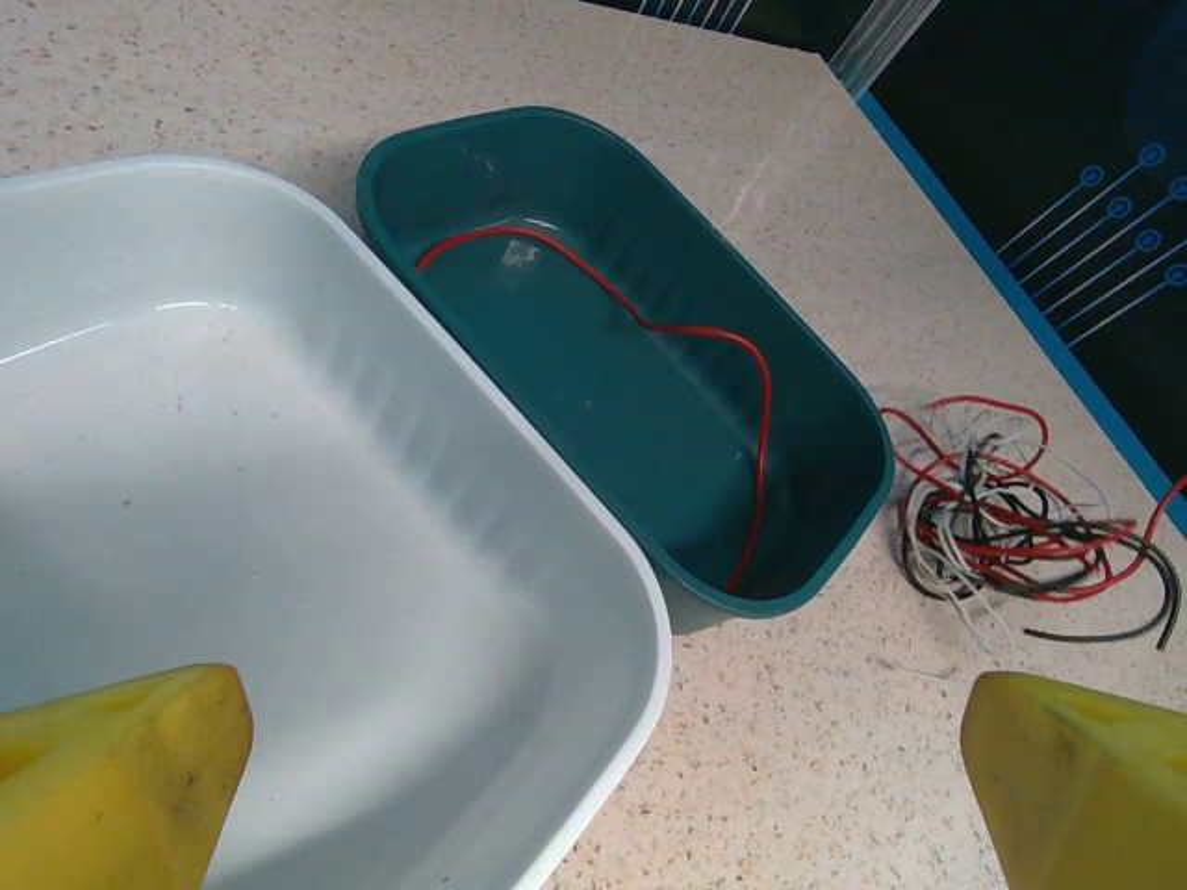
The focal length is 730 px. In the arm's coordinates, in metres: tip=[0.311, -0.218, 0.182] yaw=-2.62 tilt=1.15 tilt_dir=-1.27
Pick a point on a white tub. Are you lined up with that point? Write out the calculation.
White tub: pixel (622, 594)
Going straight down, the gripper lands at: (356, 848)
Offset right in the picture ≈ 0.062 m
Offset up in the picture ≈ 0.074 m
Picture right, in the arm's axes = (cos(yaw), sin(yaw)) = (cos(-2.62), sin(-2.62)) = (-0.867, -0.498)
Picture up, in the arm's axes = (-sin(yaw), cos(yaw)) = (0.498, -0.867)
Move = offset right × picture right + offset up × picture up = 0.062 × (-0.867, -0.498) + 0.074 × (0.498, -0.867) = (-0.017, -0.095) m
Goal = tip + move = (0.311, -0.218) + (-0.017, -0.095) = (0.294, -0.313) m
Distance to move = √((-0.017)² + (-0.095)²) = 0.097 m
Lined up (within 0.02 m)? 0.097 ≥ 0.02, so no
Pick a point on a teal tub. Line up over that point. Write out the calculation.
Teal tub: pixel (557, 232)
Going straight down, the gripper lands at: (356, 848)
Offset right in the picture ≈ 0.045 m
Offset up in the picture ≈ 0.297 m
Picture right, in the arm's axes = (cos(yaw), sin(yaw)) = (cos(-2.62), sin(-2.62)) = (-0.867, -0.498)
Picture up, in the arm's axes = (-sin(yaw), cos(yaw)) = (0.498, -0.867)
Move = offset right × picture right + offset up × picture up = 0.045 × (-0.867, -0.498) + 0.297 × (0.498, -0.867) = (0.109, -0.280) m
Goal = tip + move = (0.311, -0.218) + (0.109, -0.280) = (0.420, -0.498) m
Distance to move = √(0.109² + (-0.280)²) = 0.300 m
Lined up already (within 0.02 m)? 0.300 ≥ 0.02, so no
